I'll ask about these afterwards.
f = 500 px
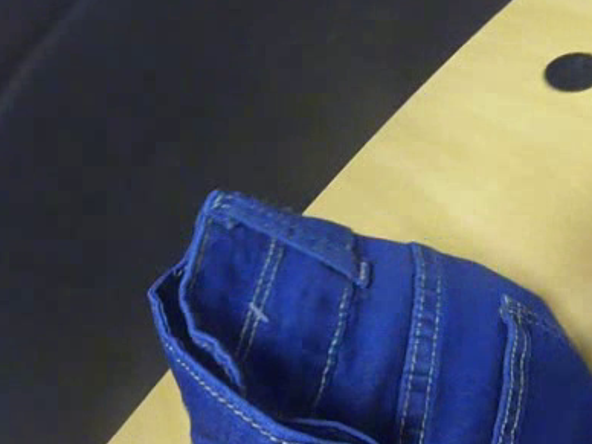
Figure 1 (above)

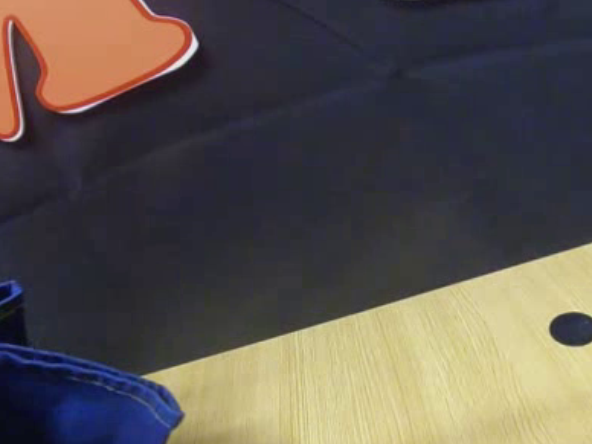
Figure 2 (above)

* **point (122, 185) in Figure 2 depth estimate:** 449 millimetres
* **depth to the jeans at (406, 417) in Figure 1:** 144 millimetres
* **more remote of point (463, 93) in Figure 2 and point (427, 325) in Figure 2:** point (427, 325) in Figure 2
